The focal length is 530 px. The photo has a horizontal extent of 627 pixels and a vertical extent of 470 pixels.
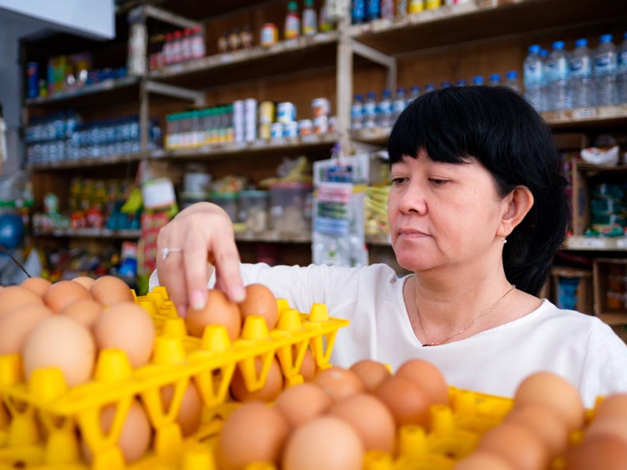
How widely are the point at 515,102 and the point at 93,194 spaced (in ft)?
12.5

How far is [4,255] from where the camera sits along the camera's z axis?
4287 mm

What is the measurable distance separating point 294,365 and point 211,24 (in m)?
3.55

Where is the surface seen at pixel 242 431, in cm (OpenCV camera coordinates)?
(-6, 18, 47)

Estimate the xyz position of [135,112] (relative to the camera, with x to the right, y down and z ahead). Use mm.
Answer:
(-1441, -991, 4243)

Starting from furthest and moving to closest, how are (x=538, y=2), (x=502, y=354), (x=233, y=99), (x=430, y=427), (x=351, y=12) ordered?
(x=233, y=99), (x=351, y=12), (x=538, y=2), (x=502, y=354), (x=430, y=427)

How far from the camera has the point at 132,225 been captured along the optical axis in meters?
3.58

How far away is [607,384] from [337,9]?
2.08 m

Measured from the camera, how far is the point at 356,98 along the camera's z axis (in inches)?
106

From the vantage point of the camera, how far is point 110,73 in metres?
3.76

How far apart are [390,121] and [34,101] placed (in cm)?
322

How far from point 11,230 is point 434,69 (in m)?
3.29

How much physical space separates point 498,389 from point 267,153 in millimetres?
2482

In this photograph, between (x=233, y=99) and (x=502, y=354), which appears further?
(x=233, y=99)

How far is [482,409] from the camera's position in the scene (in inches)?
23.1

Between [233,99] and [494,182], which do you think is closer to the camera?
[494,182]

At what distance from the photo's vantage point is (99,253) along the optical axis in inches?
166

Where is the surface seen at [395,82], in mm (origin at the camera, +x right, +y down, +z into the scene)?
(452, -846, 2923)

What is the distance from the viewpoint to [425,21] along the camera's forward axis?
2341 mm

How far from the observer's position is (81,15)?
113 inches

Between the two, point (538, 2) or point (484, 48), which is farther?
point (484, 48)

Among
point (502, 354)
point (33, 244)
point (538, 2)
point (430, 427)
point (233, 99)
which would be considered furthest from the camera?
point (33, 244)

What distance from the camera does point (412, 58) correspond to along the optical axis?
2.88m
